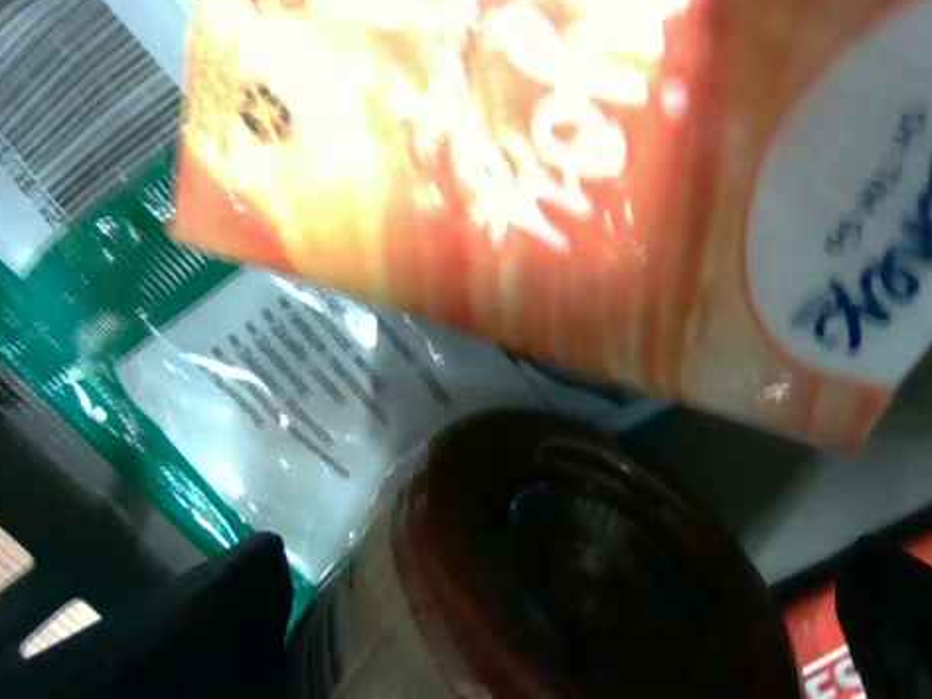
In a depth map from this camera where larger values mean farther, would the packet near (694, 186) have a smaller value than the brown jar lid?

yes

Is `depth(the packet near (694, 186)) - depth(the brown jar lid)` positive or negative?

negative

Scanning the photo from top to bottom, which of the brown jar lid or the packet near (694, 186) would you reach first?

the packet

